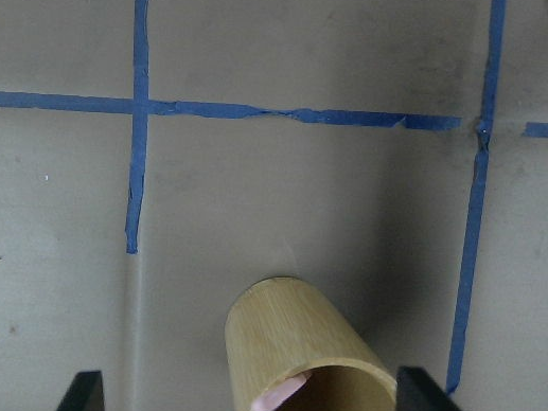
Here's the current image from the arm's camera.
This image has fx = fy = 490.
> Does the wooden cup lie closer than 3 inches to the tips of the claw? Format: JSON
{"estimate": false}
